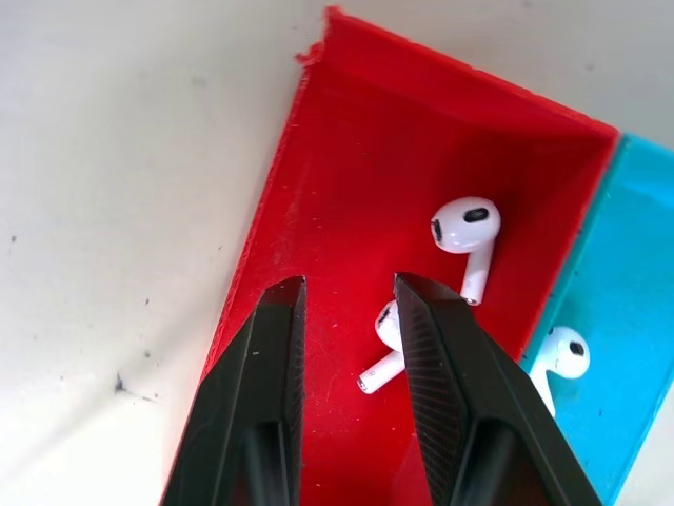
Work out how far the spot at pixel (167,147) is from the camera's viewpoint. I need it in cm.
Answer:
12.8 cm
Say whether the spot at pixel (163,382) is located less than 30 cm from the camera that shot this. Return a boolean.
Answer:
true
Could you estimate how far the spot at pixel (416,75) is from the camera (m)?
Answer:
0.111 m
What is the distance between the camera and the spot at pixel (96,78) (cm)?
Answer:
12.7 cm
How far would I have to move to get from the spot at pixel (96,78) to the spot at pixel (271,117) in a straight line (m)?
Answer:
0.056 m
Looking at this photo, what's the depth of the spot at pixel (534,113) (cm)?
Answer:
10.7 cm
